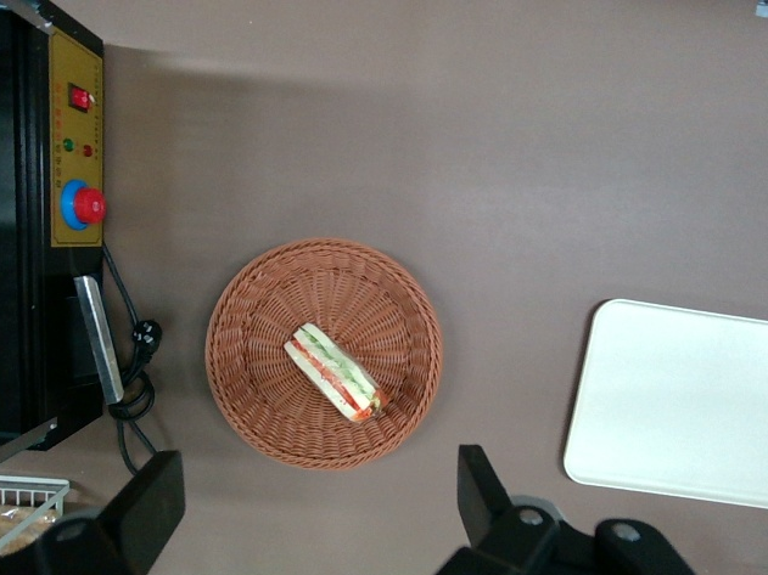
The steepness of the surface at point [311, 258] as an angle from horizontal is 51 deg.
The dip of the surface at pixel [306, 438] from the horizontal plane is 50 deg.
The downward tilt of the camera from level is 85 deg.
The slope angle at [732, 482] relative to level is 0 deg.
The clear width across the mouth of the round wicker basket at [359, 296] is 10.8 inches.
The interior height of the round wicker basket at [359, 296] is 1.8 inches.
